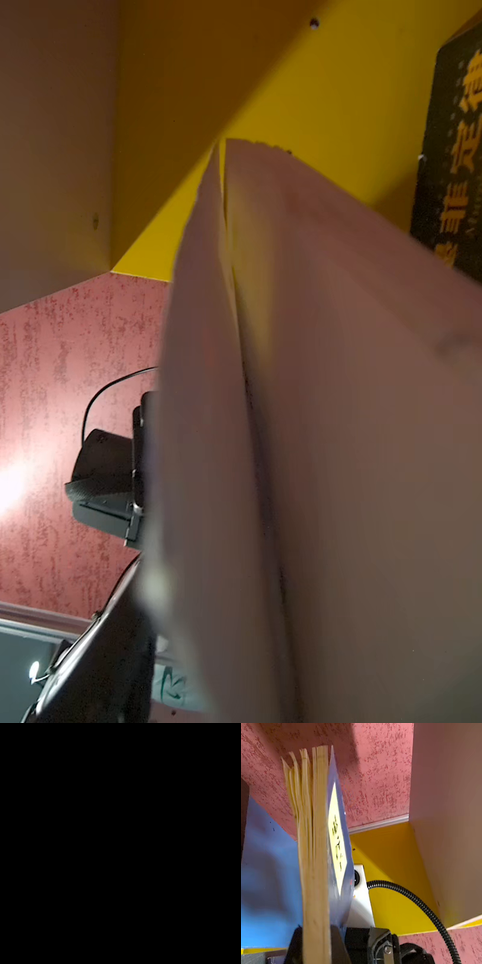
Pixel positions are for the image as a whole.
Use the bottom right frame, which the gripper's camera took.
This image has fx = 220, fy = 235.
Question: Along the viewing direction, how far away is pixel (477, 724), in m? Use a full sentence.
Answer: The estimated depth of pixel (477, 724) from the camera is 0.15 m.

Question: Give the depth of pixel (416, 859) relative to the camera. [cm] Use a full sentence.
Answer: Seen from the camera, pixel (416, 859) lies at a depth of 49 cm.

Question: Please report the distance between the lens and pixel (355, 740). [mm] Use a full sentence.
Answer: The distance from the camera to pixel (355, 740) is 466 mm.

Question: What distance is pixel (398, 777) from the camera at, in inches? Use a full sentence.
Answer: The camera sees pixel (398, 777) at a depth of 25 in.

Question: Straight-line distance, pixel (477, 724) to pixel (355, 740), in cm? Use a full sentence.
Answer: Between pixel (477, 724) and pixel (355, 740), the distance is 36 cm.

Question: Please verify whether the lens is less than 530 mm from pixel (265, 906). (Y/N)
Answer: Y

